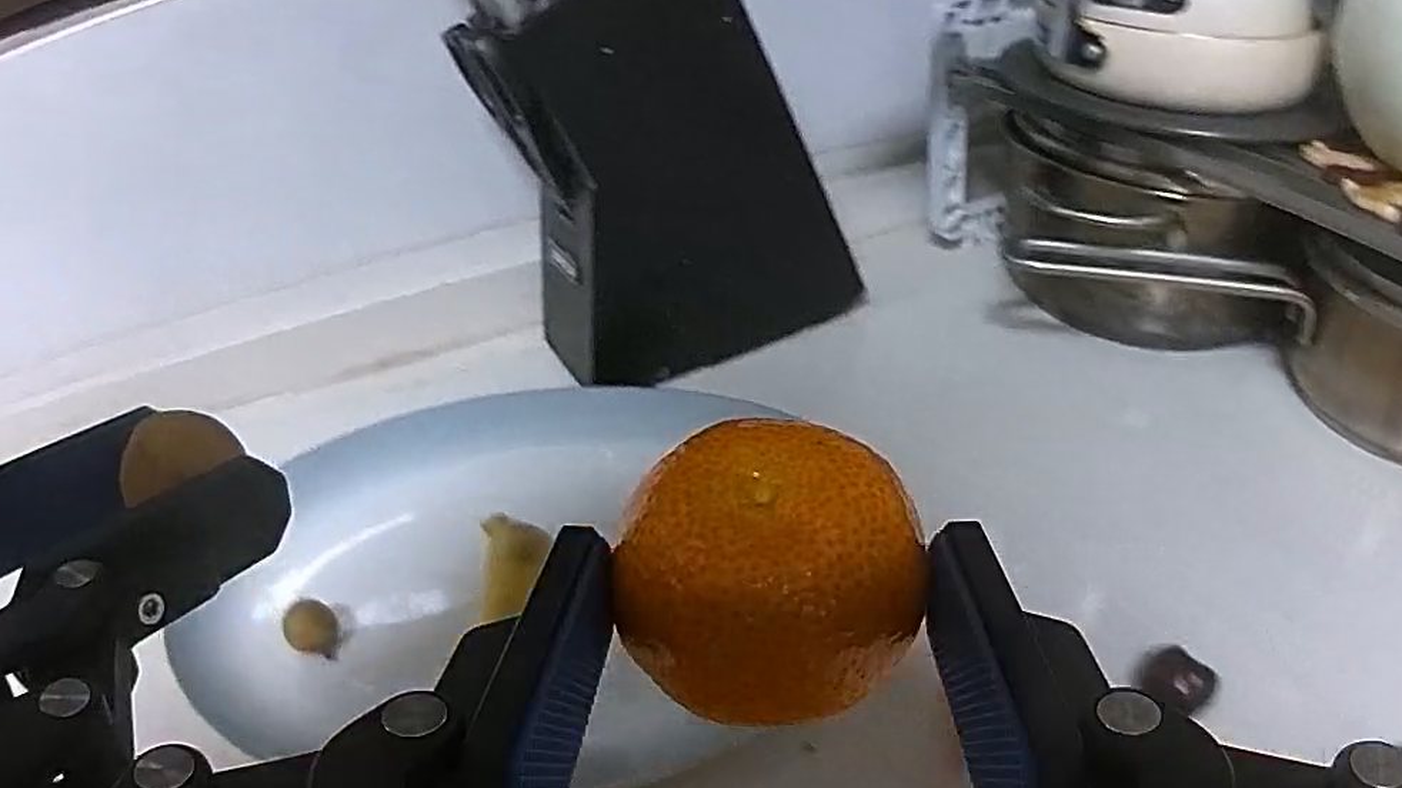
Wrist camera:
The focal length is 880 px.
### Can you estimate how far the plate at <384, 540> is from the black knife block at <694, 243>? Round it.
8 in

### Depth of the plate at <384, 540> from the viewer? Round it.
14 in

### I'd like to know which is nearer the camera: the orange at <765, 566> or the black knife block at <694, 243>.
the orange

